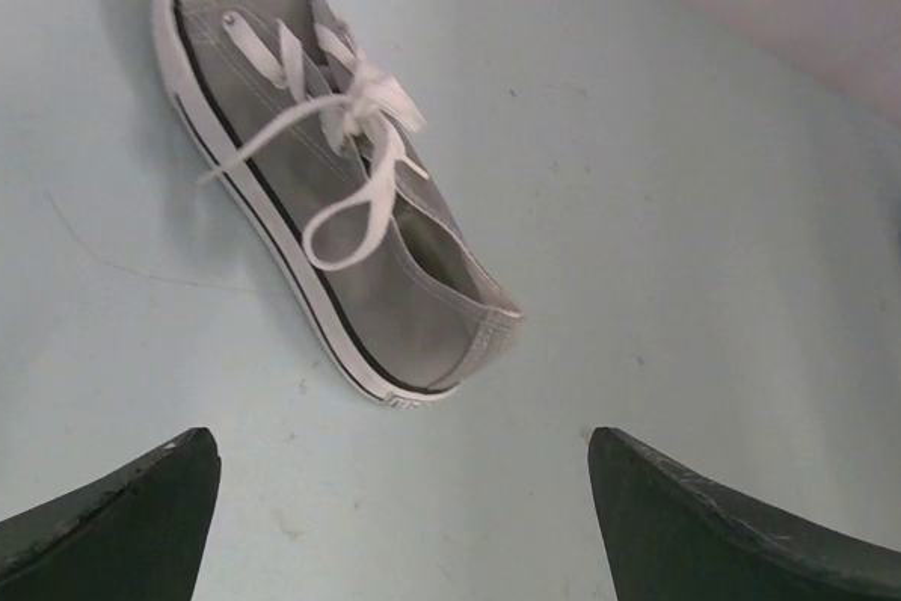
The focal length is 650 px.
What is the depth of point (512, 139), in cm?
40.2
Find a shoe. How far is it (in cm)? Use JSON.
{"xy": [298, 114], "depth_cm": 25.3}
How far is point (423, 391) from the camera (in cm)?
27.5
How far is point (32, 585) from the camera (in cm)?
7.7
